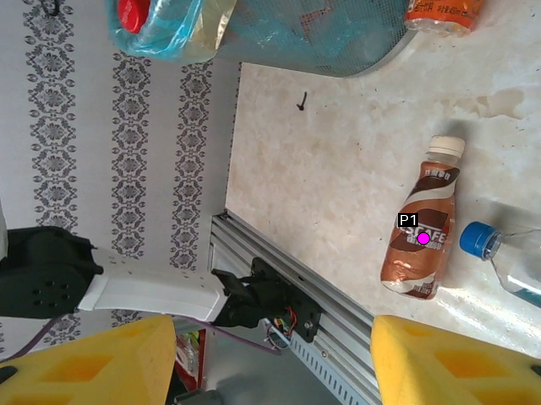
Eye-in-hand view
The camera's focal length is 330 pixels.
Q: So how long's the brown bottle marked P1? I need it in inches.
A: 6.3
